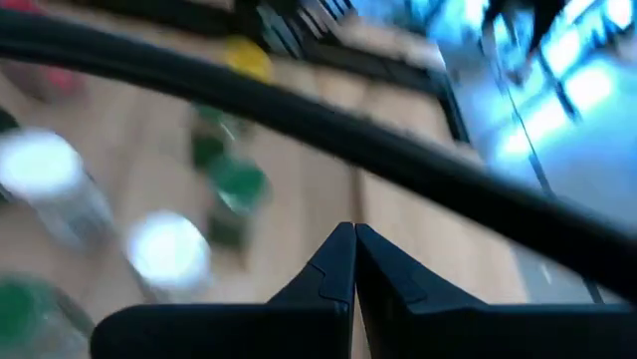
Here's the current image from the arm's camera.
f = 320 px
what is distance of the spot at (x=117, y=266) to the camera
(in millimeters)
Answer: 292 mm
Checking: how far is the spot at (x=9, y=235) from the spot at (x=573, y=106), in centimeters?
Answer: 351.9 cm
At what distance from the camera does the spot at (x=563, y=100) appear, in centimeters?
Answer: 273.4 cm
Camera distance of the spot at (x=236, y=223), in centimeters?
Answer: 25.6 cm
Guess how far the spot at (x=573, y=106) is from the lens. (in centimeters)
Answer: 273.3 cm
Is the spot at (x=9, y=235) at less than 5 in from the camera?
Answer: nope
